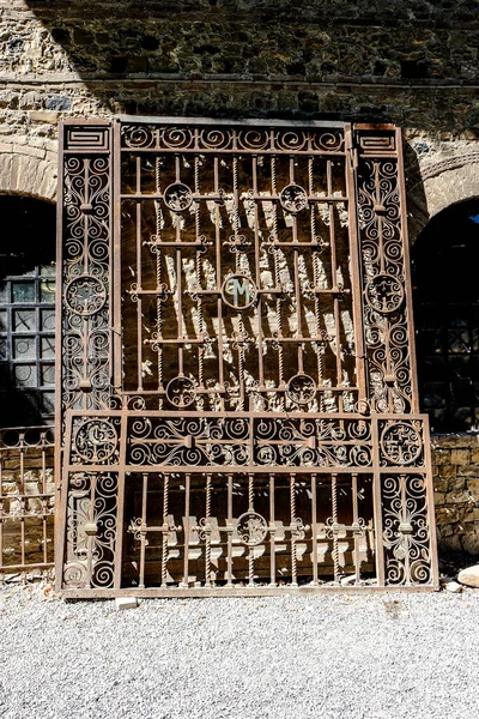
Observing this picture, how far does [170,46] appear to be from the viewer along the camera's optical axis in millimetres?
5188

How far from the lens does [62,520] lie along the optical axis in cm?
425

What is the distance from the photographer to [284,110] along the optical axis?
5.22m

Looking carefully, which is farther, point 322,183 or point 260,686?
point 322,183

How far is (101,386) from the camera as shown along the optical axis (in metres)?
4.58

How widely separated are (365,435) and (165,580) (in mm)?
1615

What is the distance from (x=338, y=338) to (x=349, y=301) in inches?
19.2

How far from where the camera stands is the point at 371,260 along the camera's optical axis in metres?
4.91

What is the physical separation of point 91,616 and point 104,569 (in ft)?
1.49

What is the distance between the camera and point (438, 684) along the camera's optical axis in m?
2.91

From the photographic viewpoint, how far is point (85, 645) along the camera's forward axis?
337 centimetres

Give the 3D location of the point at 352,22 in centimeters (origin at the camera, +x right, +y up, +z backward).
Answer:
(90, 267, -535)

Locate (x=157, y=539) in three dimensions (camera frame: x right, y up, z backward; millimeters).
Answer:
(-589, -1293, -4852)

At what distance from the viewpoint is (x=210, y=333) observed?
16.6 ft

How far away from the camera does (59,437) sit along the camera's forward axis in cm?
451

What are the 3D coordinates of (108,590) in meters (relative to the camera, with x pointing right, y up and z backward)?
(-0.79, -1.39, -4.07)

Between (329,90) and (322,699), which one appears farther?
(329,90)

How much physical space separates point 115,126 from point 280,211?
4.42 ft

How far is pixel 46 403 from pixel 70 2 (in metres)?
3.06

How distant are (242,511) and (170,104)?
10.1 feet
